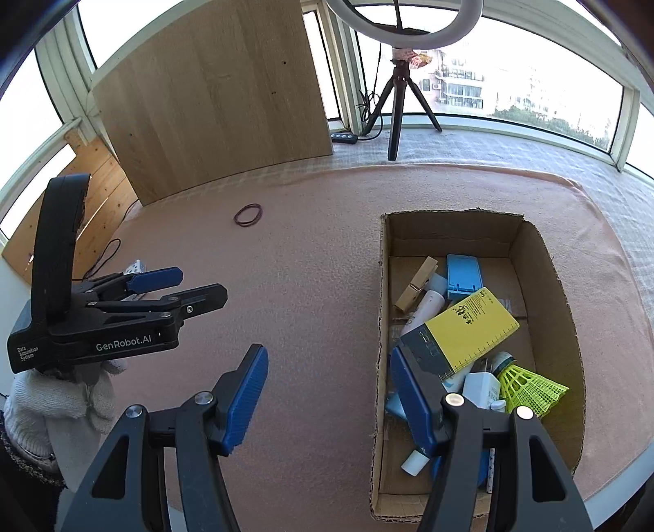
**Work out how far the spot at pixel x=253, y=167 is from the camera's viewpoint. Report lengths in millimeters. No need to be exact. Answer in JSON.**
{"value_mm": 479}

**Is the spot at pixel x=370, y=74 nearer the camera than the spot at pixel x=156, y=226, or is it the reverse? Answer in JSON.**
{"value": "spot at pixel x=370, y=74"}

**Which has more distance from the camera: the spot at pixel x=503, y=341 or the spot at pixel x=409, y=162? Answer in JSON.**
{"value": "spot at pixel x=409, y=162"}

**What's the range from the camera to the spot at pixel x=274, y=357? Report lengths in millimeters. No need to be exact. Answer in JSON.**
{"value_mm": 245}

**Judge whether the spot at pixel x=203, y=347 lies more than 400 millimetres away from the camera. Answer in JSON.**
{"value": false}

